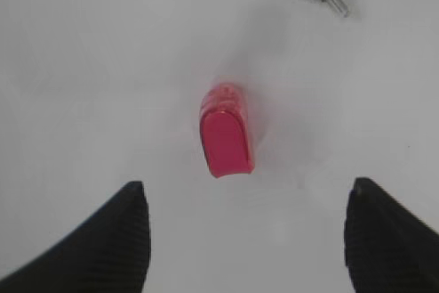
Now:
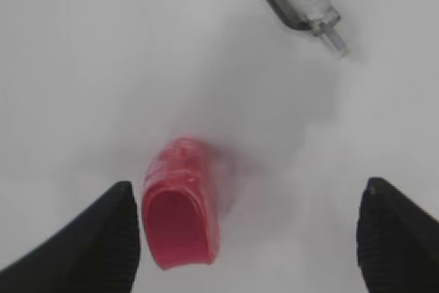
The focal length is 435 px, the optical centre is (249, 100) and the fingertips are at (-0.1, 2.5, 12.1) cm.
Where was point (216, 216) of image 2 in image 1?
[252, 143]
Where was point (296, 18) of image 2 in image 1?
out of view
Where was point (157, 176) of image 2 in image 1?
[209, 105]
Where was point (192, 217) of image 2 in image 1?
[236, 137]
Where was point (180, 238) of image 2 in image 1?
[228, 151]
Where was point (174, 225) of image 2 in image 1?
[224, 141]
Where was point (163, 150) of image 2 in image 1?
[210, 91]
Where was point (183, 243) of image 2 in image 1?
[230, 156]
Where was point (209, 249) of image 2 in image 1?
[249, 161]
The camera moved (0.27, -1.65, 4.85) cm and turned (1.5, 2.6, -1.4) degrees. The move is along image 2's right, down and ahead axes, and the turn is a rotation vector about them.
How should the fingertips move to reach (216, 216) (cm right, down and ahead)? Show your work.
In image 1: (252, 143)
Lens distortion: small
With the camera's turn undone = (252, 143) rotated by (-1.5, -2.6, 1.4) degrees = (231, 154)
Shift in y = 154 - 216 = -62 px
Pixels from centre = 154 - 100 = 54 px
Depth = (focal length * move down - pixels from centre * move ahead) / shift = (435 * (-1.65) - 54 * 4.85) / (-62) = (-717.75 - 261.9) / (-62) = -979.65 / (-62) = 15.8 cm
Right of the camera = (x - centre x) * depth / focal length = (216 - 249) * 15.8 / 435 = -1.2 cm
Down from the camera = (y - centre y) * depth / focal length = (216 - 100) * 15.8 / 435 = 4.2 cm
Offset = (right, down, depth) - fingertips = (-1.2, 4.2, 15.8) - (-0.1, 2.5, 12.1) = (-1.1, 1.7, 3.7) cm
Would the fingertips close on that exact spot? no
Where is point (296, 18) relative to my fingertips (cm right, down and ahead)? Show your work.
In image 1: out of view, so can't triangulate
Estimated depth: about 14.3 cm
Right of the camera = (x - centre x) * depth / focal length = (296 - 249) * 14.3 / 435 = 1.5 cm
Down from the camera = (y - centre y) * depth / focal length = (18 - 100) * 14.3 / 435 = -2.7 cm
Offset = (right, down, depth) - fingertips = (1.5, -2.7, 14.3) - (-0.1, 2.5, 12.1) = (1.6, -5.2, 2.2) cm
Would the fingertips close on that exact spot? no
